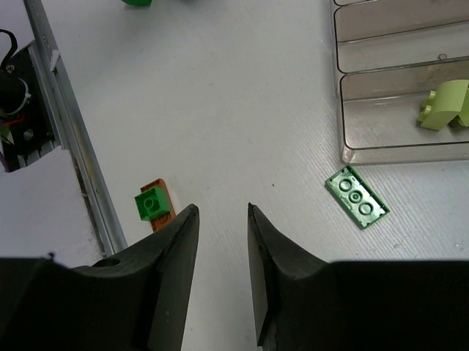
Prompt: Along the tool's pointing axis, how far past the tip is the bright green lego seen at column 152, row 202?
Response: About 0.121 m.

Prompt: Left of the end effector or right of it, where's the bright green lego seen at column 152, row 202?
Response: Left.

